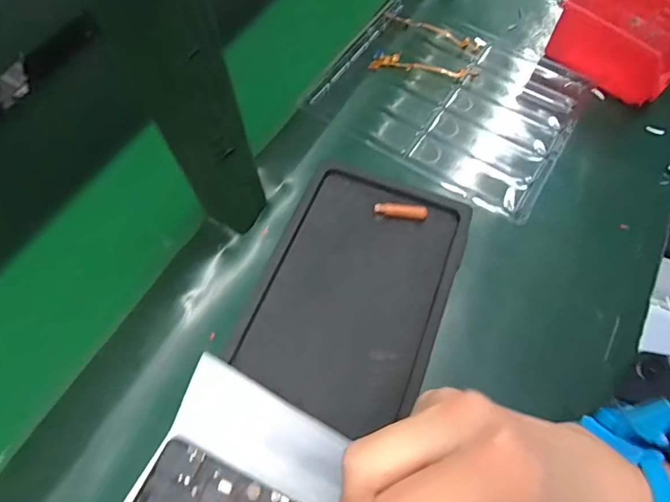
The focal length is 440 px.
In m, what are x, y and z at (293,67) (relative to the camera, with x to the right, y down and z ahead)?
(-0.059, -0.265, 0.623)

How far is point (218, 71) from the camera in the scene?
27.1 centimetres

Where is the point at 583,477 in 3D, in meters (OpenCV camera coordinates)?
(0.109, 0.099, 0.195)

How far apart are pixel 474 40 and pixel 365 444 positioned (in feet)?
1.648

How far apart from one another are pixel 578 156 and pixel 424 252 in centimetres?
20.9

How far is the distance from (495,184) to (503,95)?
5.27 inches

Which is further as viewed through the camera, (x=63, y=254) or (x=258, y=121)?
(x=258, y=121)

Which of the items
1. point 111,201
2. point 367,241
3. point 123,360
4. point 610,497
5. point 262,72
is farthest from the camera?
point 262,72

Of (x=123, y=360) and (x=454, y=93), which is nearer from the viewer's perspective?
(x=123, y=360)

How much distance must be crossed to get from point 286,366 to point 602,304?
0.286 m

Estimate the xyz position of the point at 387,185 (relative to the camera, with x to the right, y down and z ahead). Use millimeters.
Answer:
(53, -66, 441)

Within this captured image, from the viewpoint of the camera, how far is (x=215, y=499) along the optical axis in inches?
12.87

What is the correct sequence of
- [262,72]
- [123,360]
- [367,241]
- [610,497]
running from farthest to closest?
[262,72], [367,241], [123,360], [610,497]

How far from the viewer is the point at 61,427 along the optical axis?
340 mm

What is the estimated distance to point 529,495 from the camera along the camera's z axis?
0.158 metres

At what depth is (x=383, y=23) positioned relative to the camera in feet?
1.755

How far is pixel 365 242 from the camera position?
1.355 ft

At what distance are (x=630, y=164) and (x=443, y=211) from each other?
21.3 centimetres

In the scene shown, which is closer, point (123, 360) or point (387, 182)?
point (123, 360)

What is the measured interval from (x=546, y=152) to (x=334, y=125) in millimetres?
227

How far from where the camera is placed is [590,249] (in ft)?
1.382

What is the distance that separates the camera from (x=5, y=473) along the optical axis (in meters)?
0.332

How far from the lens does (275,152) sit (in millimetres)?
457
